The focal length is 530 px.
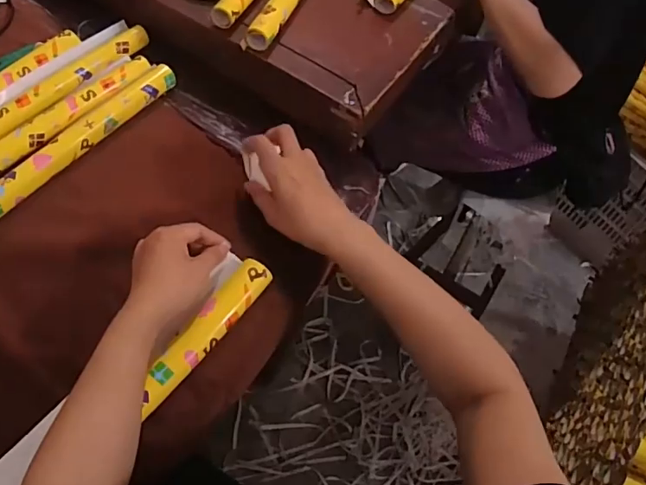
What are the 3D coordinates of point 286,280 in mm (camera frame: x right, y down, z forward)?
(-36, 37, 530)

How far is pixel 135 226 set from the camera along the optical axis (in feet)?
1.670

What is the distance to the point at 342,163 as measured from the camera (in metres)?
0.604

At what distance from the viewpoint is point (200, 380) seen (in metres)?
0.455

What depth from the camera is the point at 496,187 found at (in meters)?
0.942

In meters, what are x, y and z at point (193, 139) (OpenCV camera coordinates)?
(-0.145, -0.115, 0.576)

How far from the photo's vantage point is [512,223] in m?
0.949

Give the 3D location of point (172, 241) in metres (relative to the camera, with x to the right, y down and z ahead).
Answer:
(-0.132, 0.001, 0.459)

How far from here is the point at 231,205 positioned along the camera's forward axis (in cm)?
54.6

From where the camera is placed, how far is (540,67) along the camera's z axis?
1.943 feet

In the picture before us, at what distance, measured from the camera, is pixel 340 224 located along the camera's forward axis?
1.548 feet

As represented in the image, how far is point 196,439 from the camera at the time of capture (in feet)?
1.558
